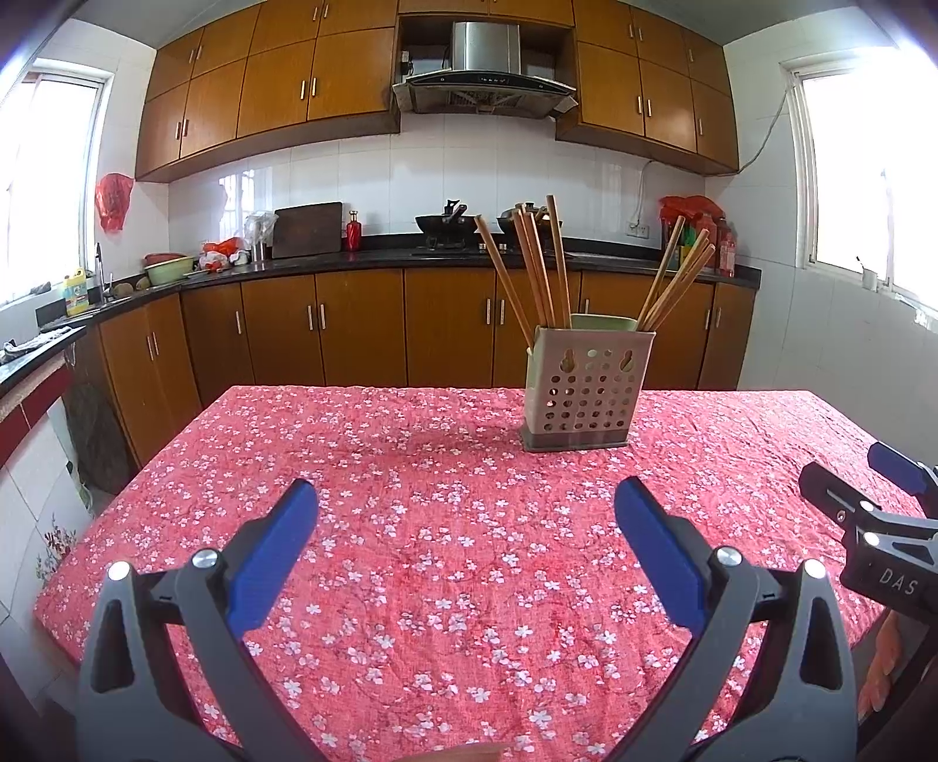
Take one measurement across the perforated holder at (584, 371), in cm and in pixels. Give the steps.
True size ≈ 15.3 cm
Opposite edges: (581, 449), (594, 315)
Size in the image = √((594 − 581)² + (449 − 315)²) = 135 px
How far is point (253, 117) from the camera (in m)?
1.173
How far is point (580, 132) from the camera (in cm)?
149.8
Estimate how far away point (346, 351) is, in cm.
149.4
